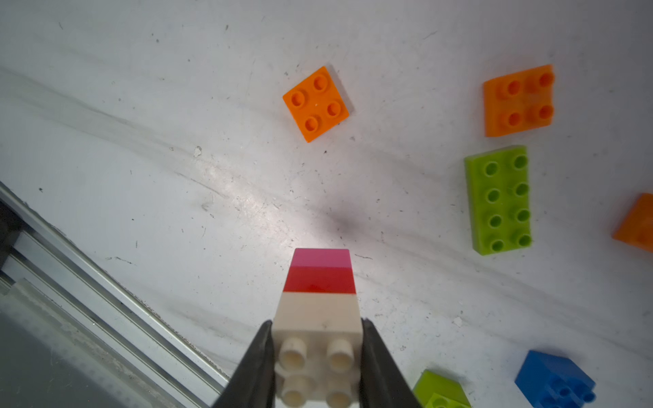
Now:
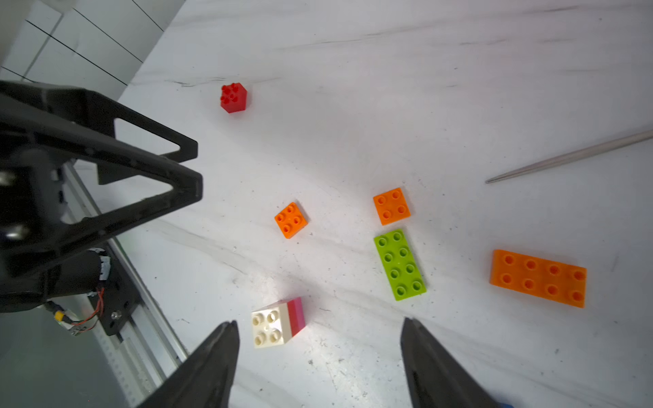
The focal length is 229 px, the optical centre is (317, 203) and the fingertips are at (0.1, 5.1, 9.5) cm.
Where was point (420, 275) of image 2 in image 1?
[531, 223]
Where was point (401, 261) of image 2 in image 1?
[512, 203]
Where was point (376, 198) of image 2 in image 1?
[500, 83]
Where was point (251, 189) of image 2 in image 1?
[222, 23]
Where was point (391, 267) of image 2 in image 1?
[494, 211]
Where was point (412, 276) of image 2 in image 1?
[522, 225]
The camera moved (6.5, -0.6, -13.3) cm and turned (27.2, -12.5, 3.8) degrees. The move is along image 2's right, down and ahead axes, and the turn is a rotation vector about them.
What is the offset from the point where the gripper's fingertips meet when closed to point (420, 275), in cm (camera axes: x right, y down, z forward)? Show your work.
In image 1: (531, 223)
Lens distortion: small
Without the rotation = (531, 223) rotated by (-27.2, 12.5, -3.8) degrees = (719, 351)
Disparity in x = 719 − 420 = 299 px
Pixels from centre = 719 − 317 = 402 px
Depth = (focal length × move right − pixels from centre × move ahead) / disparity = (229 × 6.5 − 402 × (-13.3)) / 299 = (1488.5 − (-5346.6)) / 299 = 6835.1 / 299 = 22.9 cm
Right of the camera ≈ 10.3 cm
Down from the camera ≈ 6.7 cm
Offset = (right, down, depth) − fingertips = (10.3, 6.7, 22.9) − (0.1, 5.1, 9.5) = (10.2, 1.6, 13.4) cm
Would closing now pinch that exact spot? no
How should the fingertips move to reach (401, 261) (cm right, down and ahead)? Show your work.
In image 1: (512, 203)
Lens distortion: small
Without the rotation = (512, 203) rotated by (-27.2, 12.5, -3.8) degrees = (660, 317)
Disparity in x = 660 − 401 = 259 px
Pixels from centre = 660 − 317 = 343 px
Depth = (focal length × move right − pixels from centre × move ahead) / disparity = (229 × 6.5 − 343 × (-13.3)) / 259 = (1488.5 − (-4561.9)) / 259 = 6050.4 / 259 = 23.4 cm
Right of the camera ≈ 8.5 cm
Down from the camera ≈ 5.5 cm
Offset = (right, down, depth) − fingertips = (8.5, 5.5, 23.4) − (0.1, 5.1, 9.5) = (8.4, 0.4, 13.9) cm
Would closing now pinch that exact spot? no
